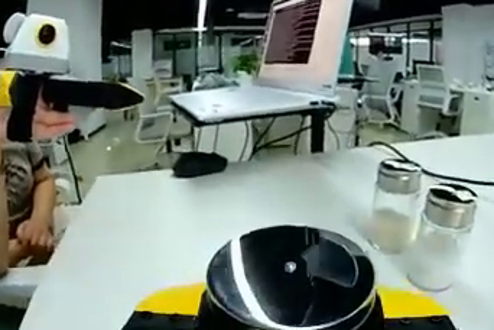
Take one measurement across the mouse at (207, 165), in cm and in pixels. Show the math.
Actual span ≈ 9.3 cm
Endpoints: (175, 165), (227, 165)
Span in the image = 227 - 175 = 52 px
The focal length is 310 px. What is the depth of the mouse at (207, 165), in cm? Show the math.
Depth = focal length * actual span / span in the image = 310 * 9.3 / 52 = 55.4 cm
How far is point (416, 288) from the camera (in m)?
0.239
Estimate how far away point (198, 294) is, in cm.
9.1
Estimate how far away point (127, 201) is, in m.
0.398
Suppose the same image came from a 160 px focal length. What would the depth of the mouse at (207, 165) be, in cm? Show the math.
Depth = focal length * actual span / span in the image = 160 * 9.3 / 52 = 28.6 cm
